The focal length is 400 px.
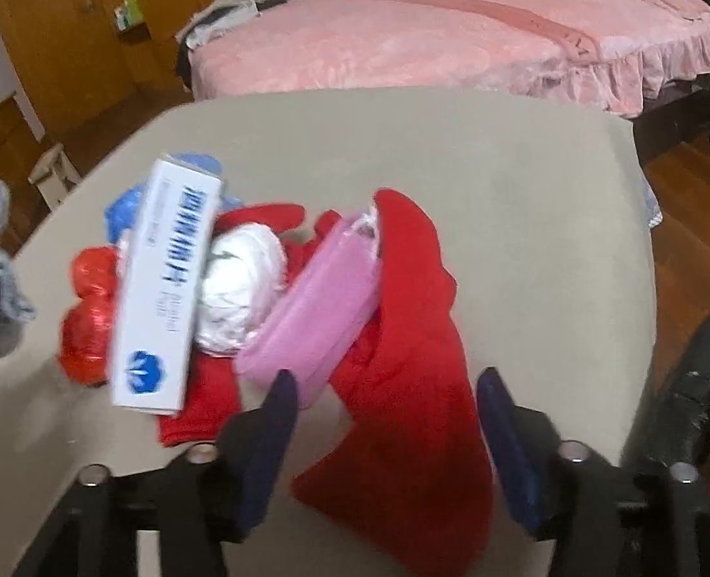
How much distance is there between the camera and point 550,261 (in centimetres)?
19.1

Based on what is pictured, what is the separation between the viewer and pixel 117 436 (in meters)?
0.173

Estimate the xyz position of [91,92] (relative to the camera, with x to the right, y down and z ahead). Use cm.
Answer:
(-237.1, -167.4, 258.3)

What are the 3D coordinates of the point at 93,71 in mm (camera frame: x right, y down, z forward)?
(-2315, -1821, 2464)

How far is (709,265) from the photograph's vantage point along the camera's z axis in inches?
26.83

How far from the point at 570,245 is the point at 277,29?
3.479ft

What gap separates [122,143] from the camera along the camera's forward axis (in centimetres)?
202.4

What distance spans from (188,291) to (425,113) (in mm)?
263

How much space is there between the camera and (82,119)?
2686 millimetres

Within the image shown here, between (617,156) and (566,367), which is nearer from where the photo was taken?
(566,367)

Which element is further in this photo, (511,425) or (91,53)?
(91,53)

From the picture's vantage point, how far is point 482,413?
10.4cm

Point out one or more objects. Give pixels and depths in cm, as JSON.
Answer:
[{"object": "red cloth", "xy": [406, 383], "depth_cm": 14.8}, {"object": "white box", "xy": [162, 300], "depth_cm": 14.7}, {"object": "beige table", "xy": [547, 235], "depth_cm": 20.3}, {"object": "pink pouch", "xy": [310, 325], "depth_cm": 15.9}, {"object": "white crumpled ball", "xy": [242, 287], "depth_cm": 15.9}, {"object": "red bag", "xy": [88, 325], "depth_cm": 17.9}]

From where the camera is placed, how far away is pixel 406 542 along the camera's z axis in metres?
0.118

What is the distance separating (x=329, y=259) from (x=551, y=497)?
12.4 centimetres

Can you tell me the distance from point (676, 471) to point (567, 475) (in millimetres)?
27

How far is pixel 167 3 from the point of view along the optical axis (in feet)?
6.769

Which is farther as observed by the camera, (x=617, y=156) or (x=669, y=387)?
(x=617, y=156)
